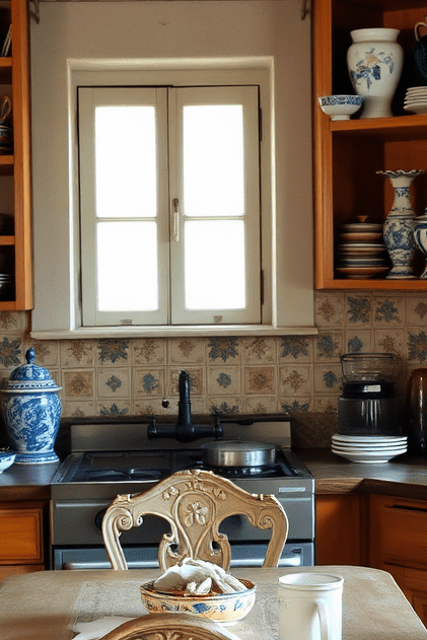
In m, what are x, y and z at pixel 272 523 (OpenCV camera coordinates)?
(0.13, 0.45, 2.88)

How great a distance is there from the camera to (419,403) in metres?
3.90

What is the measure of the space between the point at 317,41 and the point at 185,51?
417 mm

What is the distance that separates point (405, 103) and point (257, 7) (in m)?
0.56

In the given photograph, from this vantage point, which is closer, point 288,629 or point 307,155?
point 288,629

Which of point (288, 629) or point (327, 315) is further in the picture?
point (327, 315)

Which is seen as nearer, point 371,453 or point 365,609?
point 365,609

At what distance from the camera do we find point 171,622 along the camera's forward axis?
1.58 m

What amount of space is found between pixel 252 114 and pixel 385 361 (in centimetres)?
86

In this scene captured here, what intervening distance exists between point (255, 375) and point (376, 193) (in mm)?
683

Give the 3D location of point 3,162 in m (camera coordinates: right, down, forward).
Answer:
(-0.61, -0.45, 3.80)

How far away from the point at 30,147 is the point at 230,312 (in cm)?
79

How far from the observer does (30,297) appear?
3.90 meters

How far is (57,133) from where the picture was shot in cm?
399

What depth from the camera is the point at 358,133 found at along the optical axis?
156 inches

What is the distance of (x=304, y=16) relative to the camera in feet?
13.0

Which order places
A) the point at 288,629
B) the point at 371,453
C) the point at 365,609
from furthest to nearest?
1. the point at 371,453
2. the point at 365,609
3. the point at 288,629

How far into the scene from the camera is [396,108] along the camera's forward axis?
12.9 feet

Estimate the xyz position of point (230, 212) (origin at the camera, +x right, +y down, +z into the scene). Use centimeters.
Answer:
(5, -33, 408)

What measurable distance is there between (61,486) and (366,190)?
4.52 ft

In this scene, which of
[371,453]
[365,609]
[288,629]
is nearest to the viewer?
[288,629]

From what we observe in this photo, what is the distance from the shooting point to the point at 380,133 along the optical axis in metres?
3.96

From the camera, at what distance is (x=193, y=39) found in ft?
13.1
